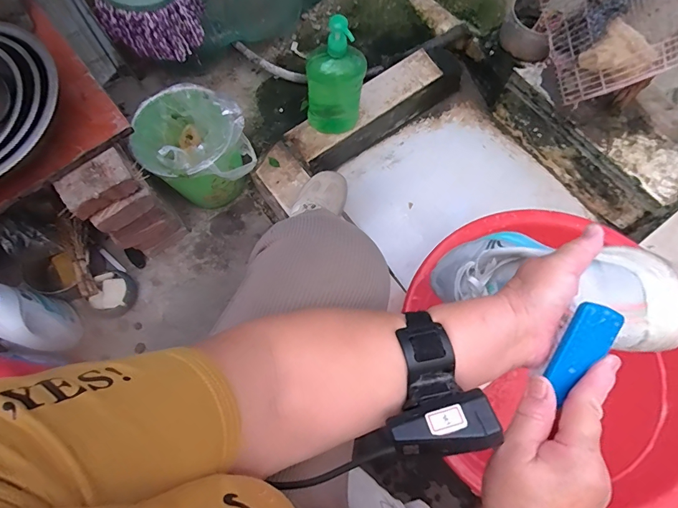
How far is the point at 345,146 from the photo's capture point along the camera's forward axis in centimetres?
92.8

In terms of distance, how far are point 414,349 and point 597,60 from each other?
2.256 feet

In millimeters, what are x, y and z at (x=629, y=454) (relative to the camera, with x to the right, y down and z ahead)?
(431, 300, 596)

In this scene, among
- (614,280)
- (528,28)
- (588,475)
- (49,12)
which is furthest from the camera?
(528,28)

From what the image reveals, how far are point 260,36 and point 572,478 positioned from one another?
114.9 cm

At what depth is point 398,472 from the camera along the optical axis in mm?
766

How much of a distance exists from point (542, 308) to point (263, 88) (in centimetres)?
95.3

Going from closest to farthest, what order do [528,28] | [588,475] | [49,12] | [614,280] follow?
1. [588,475]
2. [614,280]
3. [49,12]
4. [528,28]

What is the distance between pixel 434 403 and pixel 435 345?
0.040 metres

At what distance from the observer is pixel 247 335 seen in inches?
10.98

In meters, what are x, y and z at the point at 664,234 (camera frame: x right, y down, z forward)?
(0.653, -0.039, 0.809)

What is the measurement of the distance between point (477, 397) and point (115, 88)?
1137 millimetres

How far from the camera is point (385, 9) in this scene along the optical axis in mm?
1079

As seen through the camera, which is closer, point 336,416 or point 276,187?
point 336,416

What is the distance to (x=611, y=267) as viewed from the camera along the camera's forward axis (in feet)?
1.082

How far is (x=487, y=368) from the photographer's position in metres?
0.293

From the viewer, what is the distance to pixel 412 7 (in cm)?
105.4

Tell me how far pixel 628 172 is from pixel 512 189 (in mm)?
224

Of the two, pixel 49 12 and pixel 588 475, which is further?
pixel 49 12

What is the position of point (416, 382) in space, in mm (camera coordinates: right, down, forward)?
(55, 93, 279)

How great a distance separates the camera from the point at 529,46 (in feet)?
2.937

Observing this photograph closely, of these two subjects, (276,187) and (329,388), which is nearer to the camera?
(329,388)

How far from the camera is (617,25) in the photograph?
2.442 feet
